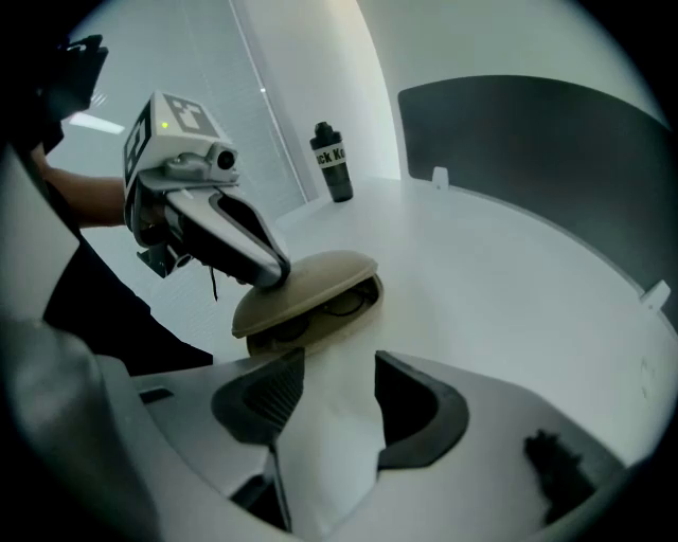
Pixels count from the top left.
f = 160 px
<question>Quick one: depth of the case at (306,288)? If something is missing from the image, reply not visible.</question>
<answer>about 117 millimeters</answer>
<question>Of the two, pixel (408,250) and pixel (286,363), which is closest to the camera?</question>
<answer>pixel (286,363)</answer>
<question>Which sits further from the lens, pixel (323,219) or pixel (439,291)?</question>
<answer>pixel (323,219)</answer>
